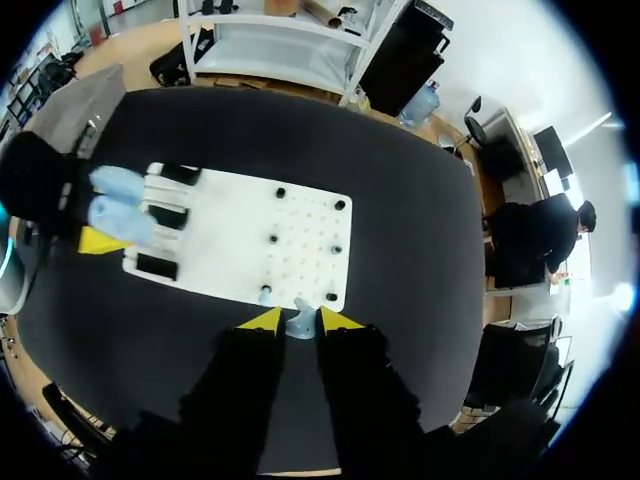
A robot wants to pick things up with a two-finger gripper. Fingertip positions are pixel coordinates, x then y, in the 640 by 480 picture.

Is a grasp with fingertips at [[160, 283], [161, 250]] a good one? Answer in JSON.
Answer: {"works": true}

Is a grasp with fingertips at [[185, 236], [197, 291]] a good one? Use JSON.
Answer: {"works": false, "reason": "slips"}

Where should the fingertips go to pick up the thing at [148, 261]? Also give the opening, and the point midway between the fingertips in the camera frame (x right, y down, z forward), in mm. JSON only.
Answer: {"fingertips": [[160, 284], [165, 250]], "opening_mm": 42, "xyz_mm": [-176, 42, 211]}

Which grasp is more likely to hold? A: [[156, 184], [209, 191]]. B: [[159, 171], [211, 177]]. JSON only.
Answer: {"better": "B", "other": "slips"}

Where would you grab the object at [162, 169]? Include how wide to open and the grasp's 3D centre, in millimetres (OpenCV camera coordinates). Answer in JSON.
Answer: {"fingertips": [[177, 192], [188, 163]], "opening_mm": 43, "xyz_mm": [-164, -73, 237]}

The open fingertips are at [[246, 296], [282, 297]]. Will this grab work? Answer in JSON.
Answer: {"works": true}

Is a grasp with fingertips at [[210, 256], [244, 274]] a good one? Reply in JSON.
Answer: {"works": false, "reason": "misses"}

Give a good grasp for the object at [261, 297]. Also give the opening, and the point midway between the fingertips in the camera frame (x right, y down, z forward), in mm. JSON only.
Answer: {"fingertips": [[256, 281], [272, 303]], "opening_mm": 31, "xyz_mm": [-50, 69, 234]}

